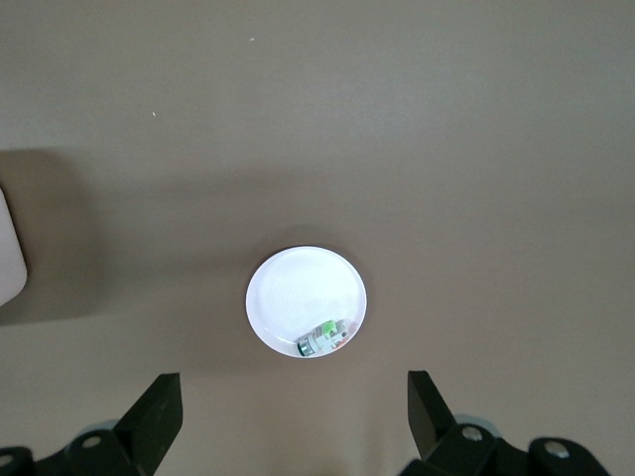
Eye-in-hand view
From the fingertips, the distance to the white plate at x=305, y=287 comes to 43 centimeters.
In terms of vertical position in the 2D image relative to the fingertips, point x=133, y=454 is further down.
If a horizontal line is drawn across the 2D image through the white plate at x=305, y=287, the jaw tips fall below it.
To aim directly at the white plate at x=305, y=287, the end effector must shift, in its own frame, down.
